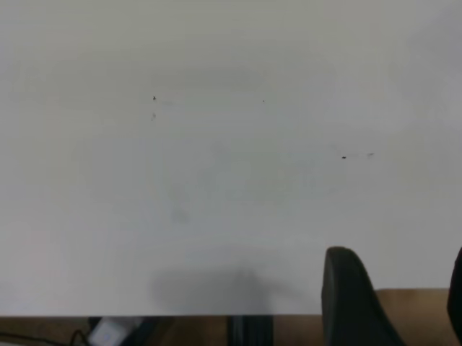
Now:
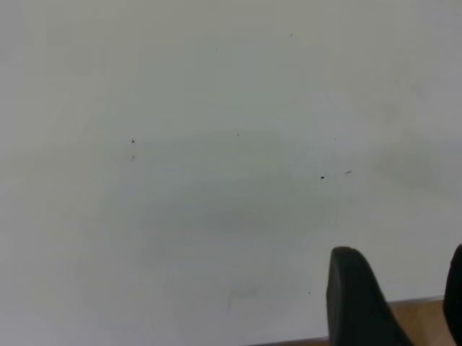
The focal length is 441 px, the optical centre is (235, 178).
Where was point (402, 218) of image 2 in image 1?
[415, 210]
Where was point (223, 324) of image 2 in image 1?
[231, 294]
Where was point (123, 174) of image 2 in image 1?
[142, 136]
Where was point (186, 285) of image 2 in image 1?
[199, 254]
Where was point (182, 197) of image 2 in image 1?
[201, 167]
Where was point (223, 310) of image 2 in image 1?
[232, 281]
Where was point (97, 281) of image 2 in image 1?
[116, 242]
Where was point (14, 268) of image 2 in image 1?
[38, 222]
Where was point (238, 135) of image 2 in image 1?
[262, 103]
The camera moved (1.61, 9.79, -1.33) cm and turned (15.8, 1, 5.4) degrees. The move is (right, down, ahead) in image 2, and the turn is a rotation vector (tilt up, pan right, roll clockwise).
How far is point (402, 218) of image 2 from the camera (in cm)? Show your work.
In image 1: (415, 210)
Lens distortion: small
Corrected for the turn = (415, 210) rotated by (-15.8, -1, -5.4) degrees = (424, 319)
Disparity in y = 319 - 218 = 101 px
Pixels from centre = 319 - 178 = 141 px
Depth = (focal length · move down - pixels from centre · move ahead) / disparity = (441 · 9.79 - 141 · (-1.33)) / 101 = (4317.39 - (-187.53)) / 101 = 4504.92 / 101 = 44.6 cm
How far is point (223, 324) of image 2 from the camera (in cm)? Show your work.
In image 1: (231, 294)
Lens distortion: small
Corrected for the turn = (231, 294) rotated by (-15.8, -1, -5.4) degrees = (241, 438)
Disparity in y = 438 - 324 = 114 px
Pixels from centre = 438 - 178 = 260 px
Depth = (focal length · move down - pixels from centre · move ahead) / disparity = (441 · 9.79 - 260 · (-1.33)) / 114 = (4317.39 - (-345.8)) / 114 = 4663.19 / 114 = 40.9 cm
